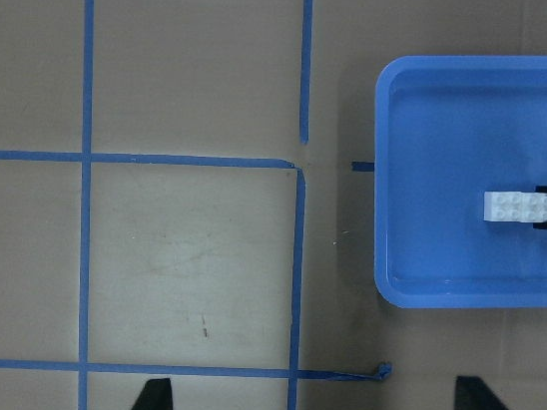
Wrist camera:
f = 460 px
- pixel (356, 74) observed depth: 51.5 centimeters
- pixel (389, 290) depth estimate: 49.1 centimeters
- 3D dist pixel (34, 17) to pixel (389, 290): 49.1 centimeters
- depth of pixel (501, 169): 51.4 centimeters
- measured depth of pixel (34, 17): 51.9 centimeters
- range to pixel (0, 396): 53.3 centimeters
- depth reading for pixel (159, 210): 52.4 centimeters
